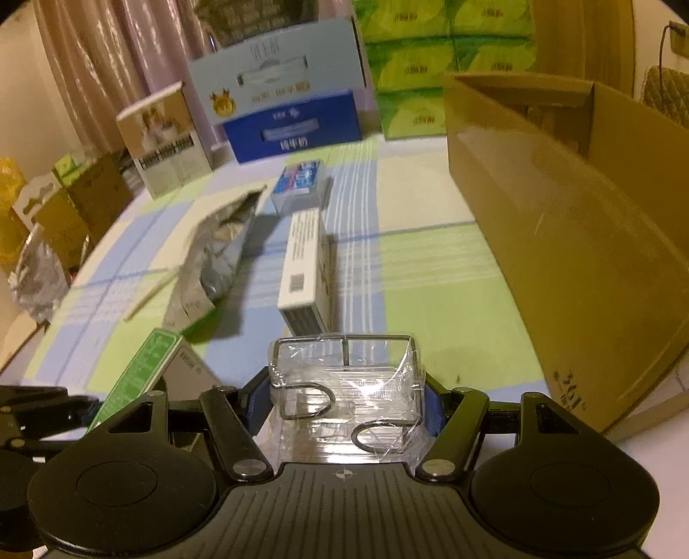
The surface at (85, 250) sits 90 centimetres from the camera.
The surface at (164, 242) is at a depth of 39 centimetres.
The camera's distance to the surface at (324, 270) comes out to 26 centimetres.
The surface at (457, 219) lies at roughly 30 centimetres from the camera.
The surface at (324, 313) is at a depth of 23 centimetres.
